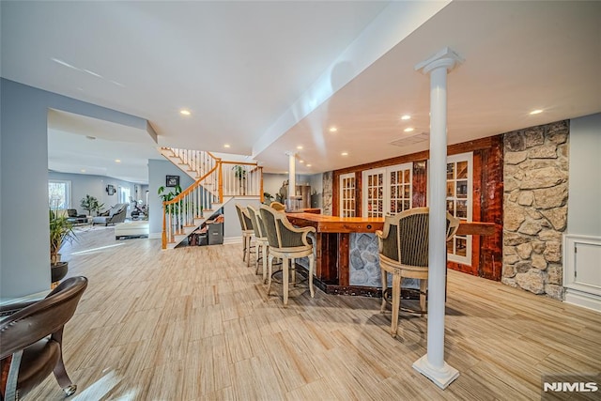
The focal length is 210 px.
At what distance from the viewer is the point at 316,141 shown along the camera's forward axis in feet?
11.6

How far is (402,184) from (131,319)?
5092 millimetres

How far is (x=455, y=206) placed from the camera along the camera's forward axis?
3.79 m

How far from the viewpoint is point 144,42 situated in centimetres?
173

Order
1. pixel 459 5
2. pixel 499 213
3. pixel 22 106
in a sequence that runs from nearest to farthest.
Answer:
pixel 459 5 < pixel 22 106 < pixel 499 213

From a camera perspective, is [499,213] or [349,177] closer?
[499,213]

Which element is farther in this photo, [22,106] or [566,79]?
[22,106]

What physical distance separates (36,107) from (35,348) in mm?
2869

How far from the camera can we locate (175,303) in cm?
246

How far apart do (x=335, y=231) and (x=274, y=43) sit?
1900mm

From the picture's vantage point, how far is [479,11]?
109 centimetres

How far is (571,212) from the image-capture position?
8.28 ft

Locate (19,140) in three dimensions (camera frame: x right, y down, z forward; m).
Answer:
(-3.20, -0.68, 2.36)

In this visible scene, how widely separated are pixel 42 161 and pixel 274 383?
11.7 ft

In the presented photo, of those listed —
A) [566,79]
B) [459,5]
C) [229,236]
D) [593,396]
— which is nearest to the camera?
[459,5]

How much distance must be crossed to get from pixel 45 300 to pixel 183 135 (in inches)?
151

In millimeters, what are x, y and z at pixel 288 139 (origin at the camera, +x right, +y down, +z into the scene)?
(-194, -1008, 3432)

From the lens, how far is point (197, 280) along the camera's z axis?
3182 millimetres

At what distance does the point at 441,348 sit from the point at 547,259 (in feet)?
8.39

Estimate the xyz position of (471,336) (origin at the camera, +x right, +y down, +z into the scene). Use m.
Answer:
(1.54, 1.23, 1.87)

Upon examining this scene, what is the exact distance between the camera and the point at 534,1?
1055 millimetres

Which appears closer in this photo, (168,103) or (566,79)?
(566,79)

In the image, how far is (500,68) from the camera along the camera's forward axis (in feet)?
5.07
